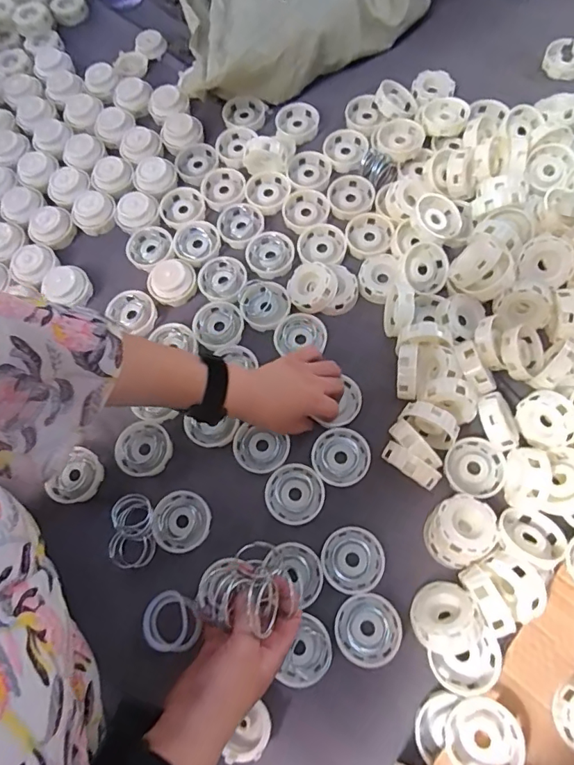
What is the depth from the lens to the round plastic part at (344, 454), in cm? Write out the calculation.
Edge pixels: (310, 458), (371, 458)
True size across the view ≈ 6.6 cm
Size in the image = 371 - 310 = 61 px
Focal length ≈ 470 px
Depth = focal length × true size / size in the image = 470 × 6.6 / 61 = 50.9 cm
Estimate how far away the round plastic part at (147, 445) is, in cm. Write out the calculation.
Edge pixels: (114, 450), (172, 449)
True size across the view ≈ 6.8 cm
Size in the image = √((172 - 114)² + (450 - 449)²) = 58 px
Depth = focal length × true size / size in the image = 470 × 6.8 / 58 = 55.1 cm
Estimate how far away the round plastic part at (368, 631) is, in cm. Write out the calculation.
Edge pixels: (368, 593), (368, 669)
True size across the view ≈ 7.5 cm
Size in the image = 669 - 593 = 76 px
Depth = focal length × true size / size in the image = 470 × 7.5 / 76 = 46.4 cm
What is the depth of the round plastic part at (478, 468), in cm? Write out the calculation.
Edge pixels: (443, 468), (505, 468)
True size across the view ≈ 6.6 cm
Size in the image = 505 - 443 = 62 px
Depth = focal length × true size / size in the image = 470 × 6.6 / 62 = 50.0 cm
